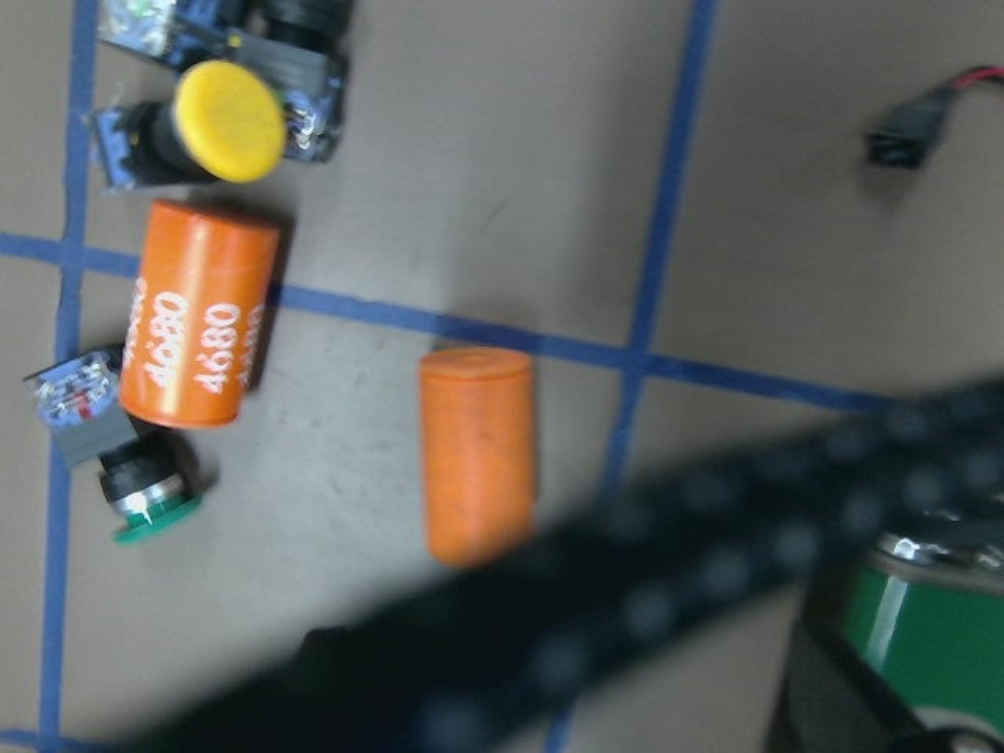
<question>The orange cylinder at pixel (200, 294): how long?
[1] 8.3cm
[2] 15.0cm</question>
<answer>[1] 8.3cm</answer>
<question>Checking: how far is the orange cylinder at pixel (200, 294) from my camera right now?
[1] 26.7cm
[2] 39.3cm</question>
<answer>[1] 26.7cm</answer>
